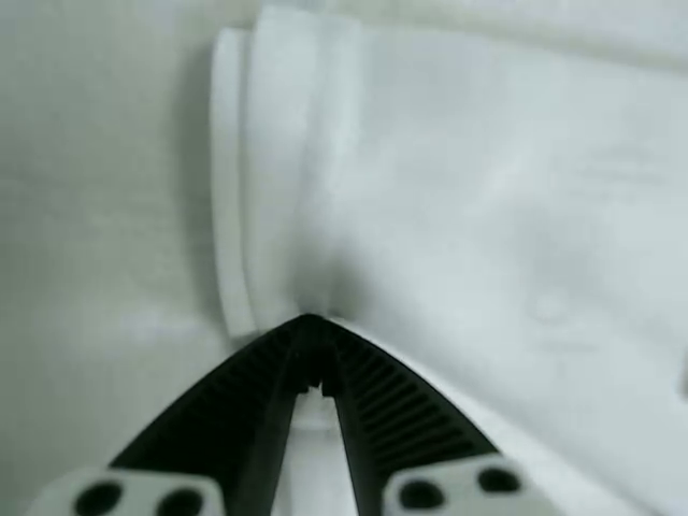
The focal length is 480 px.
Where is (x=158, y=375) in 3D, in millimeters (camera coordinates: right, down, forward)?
(-53, 34, 139)

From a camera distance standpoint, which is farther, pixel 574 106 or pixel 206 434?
pixel 574 106

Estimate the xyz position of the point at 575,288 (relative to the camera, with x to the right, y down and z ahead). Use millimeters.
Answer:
(68, 9, 142)

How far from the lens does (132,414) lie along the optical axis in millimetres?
141

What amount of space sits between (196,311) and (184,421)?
4.4 cm

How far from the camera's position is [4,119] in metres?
0.115

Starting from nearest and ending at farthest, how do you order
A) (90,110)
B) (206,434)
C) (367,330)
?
(206,434)
(90,110)
(367,330)

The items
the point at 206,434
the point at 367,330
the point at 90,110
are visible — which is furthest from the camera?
the point at 367,330

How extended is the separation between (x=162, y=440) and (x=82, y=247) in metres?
0.060

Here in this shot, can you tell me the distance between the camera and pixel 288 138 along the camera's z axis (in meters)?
0.133

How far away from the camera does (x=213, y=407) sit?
10.1cm

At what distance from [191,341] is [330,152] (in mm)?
66

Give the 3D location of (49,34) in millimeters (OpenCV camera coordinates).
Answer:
(-67, -51, 110)

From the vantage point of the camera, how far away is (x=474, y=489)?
84 mm

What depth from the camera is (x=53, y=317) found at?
0.130 metres

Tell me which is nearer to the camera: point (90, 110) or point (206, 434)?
point (206, 434)

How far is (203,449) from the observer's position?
9.2cm

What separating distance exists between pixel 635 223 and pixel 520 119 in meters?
0.046

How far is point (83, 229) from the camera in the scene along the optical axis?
4.96 inches

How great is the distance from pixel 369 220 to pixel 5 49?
0.098 meters

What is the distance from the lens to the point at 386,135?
13.9 centimetres

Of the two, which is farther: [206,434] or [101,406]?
[101,406]

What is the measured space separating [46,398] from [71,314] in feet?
0.088
